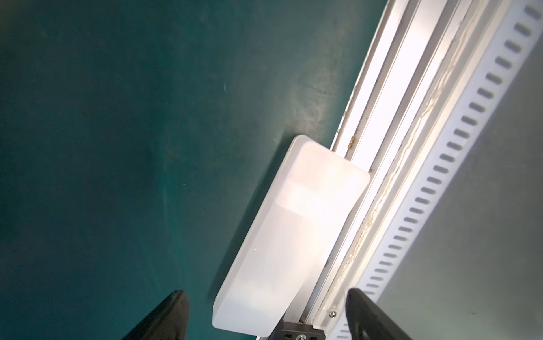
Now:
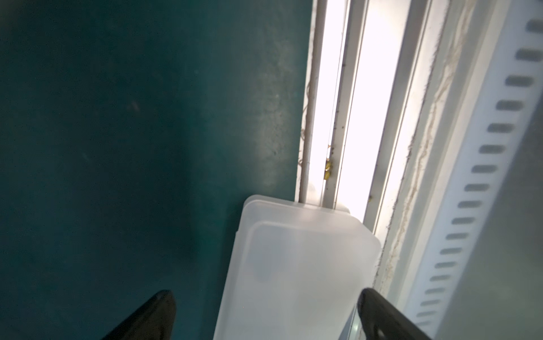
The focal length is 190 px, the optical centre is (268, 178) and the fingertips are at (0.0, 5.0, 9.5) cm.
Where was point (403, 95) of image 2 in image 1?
[405, 108]
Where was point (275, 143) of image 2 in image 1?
[329, 114]
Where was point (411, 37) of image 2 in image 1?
[416, 76]
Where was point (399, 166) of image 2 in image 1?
[393, 152]
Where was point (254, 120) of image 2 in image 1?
[322, 96]
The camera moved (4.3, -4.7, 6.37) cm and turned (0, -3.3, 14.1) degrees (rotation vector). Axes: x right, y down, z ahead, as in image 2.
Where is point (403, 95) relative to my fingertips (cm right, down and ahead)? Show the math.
In image 1: (405, 108)
Lens distortion: small, but non-square pixels can throw off triangulation
Depth ≈ 10.1 cm
Right of the camera ≈ 7.2 cm
Down from the camera ≈ -4.2 cm
Offset = (right, down, depth) − fingertips = (7.2, -4.2, 10.1) − (0.0, 5.0, 9.5) = (7.2, -9.2, 0.6) cm
Between the fingers? no
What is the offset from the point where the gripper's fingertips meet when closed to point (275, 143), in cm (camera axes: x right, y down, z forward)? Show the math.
In image 1: (329, 114)
Lens distortion: small
Corrected for the turn = (329, 114) rotated by (0, 3.3, -14.1) degrees = (323, 98)
Parallax in x = 323 − 275 = 48 px
Pixels from centre = 323 − 268 = 55 px
Depth = (focal length × move right − pixels from centre × move ahead) ÷ parallax = (190 × 4.3 − 55 × 6.37) ÷ 48 = (817 − 350.35) ÷ 48 = 466.65 ÷ 48 = 9.7 cm
Right of the camera = (x − centre x) × depth ÷ focal length = (275 − 268) × 9.7 ÷ 190 = 0.4 cm
Down from the camera = (y − centre y) × depth ÷ focal length = (143 − 178) × 9.7 ÷ 190 = -1.8 cm
Offset = (right, down, depth) − fingertips = (0.4, -1.8, 9.7) − (0.0, 5.0, 9.5) = (0.4, -6.8, 0.2) cm
Between the fingers? no
